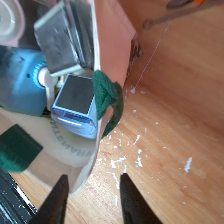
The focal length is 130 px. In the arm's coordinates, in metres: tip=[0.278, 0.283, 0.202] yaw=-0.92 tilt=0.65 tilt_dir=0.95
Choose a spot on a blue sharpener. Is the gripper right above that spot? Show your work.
Blue sharpener: at (75, 104)
Where the gripper would land: (114, 148)
Offset right in the image ≈ -0.032 m
Offset up in the image ≈ 0.062 m
Image right, in the arm's axes = (cos(yaw), sin(yaw)) = (cos(-0.92), sin(-0.92)) = (0.606, -0.796)
Image up, in the arm's axes = (-sin(yaw), cos(yaw)) = (0.796, 0.606)
Move = offset right × image right + offset up × image up = -0.032 × (0.606, -0.796) + 0.062 × (0.796, 0.606) = (0.030, 0.063) m
Target = tip + move = (0.278, 0.283) + (0.030, 0.063) = (0.308, 0.346) m
Distance to move = √(0.030² + 0.063²) = 0.070 m
Lined up (within 0.02 m)? 0.070 ≥ 0.02, so no
